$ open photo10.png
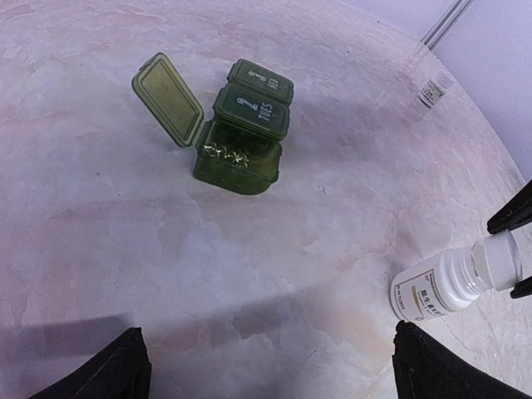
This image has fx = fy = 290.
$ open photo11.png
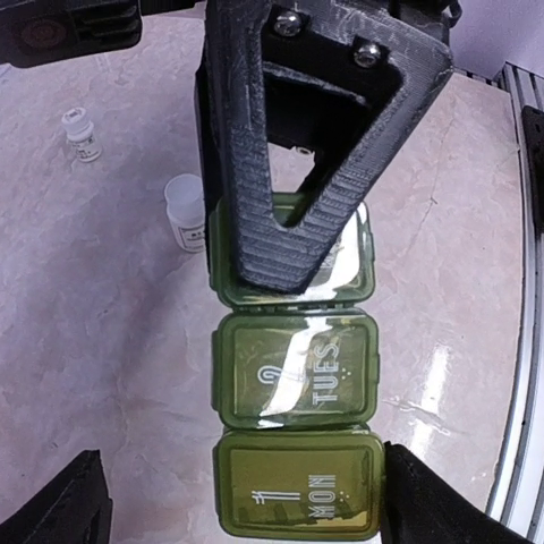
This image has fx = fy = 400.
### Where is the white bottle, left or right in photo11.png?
left

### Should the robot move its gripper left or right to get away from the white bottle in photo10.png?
left

